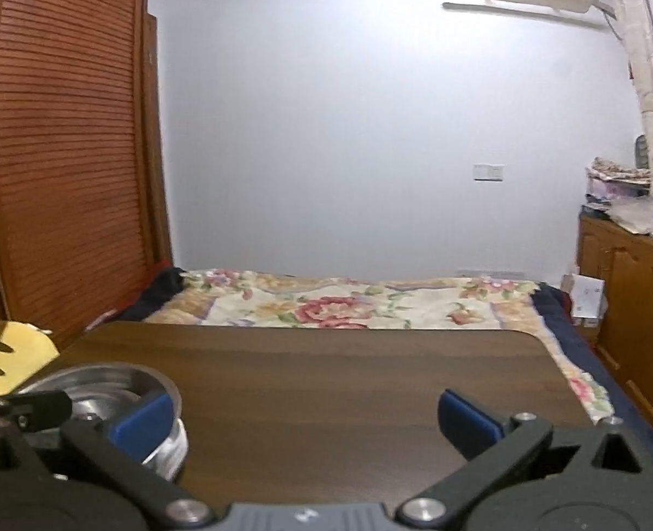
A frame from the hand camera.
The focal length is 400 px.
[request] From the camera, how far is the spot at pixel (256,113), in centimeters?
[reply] 221 centimeters.
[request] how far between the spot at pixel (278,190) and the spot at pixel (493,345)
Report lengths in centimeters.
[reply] 196 centimeters.
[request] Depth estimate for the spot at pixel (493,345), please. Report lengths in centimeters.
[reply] 48 centimeters.
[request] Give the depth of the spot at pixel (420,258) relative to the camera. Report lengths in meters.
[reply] 2.25 meters.
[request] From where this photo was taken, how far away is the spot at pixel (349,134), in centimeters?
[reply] 216 centimeters.
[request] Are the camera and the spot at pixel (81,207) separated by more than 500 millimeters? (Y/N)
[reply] Y.
